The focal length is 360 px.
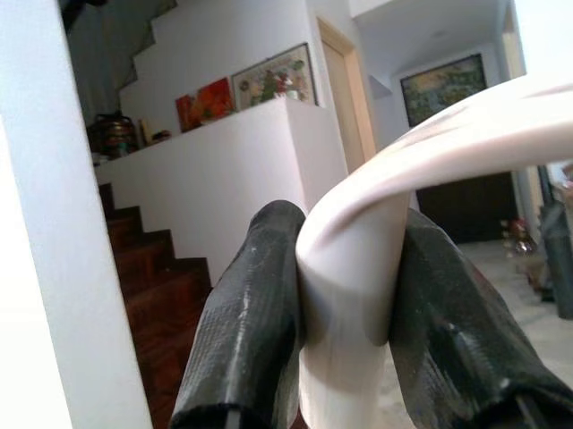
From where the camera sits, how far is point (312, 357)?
0.078 meters

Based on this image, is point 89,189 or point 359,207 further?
point 89,189

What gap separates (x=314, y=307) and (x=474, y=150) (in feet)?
0.132

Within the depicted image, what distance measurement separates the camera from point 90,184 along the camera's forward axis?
2.298ft

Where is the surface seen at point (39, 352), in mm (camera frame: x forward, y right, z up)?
(624, -429, -254)

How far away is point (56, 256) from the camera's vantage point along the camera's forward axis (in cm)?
63.3

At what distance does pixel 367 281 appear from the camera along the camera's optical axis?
65mm

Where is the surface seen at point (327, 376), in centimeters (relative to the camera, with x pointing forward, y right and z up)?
(8.1, 0.9, -3.8)

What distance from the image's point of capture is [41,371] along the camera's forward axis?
24.94 inches

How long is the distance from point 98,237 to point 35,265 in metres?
0.119

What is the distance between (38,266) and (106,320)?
0.164 meters

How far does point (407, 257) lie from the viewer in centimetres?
6.8

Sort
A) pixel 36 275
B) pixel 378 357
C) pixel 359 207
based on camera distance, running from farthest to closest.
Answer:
pixel 36 275 → pixel 378 357 → pixel 359 207

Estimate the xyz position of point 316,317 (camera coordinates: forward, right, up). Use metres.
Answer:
(0.071, 0.006, -0.022)

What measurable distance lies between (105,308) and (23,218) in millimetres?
220

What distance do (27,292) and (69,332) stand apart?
0.099 m

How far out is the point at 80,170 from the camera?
688mm

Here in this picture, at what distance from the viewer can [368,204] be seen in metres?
0.056

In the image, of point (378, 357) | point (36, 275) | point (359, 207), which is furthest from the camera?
point (36, 275)

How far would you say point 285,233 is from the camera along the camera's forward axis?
73 mm

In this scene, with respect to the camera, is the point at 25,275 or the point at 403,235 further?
the point at 25,275

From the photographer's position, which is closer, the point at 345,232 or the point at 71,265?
the point at 345,232

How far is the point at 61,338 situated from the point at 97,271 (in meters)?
0.128
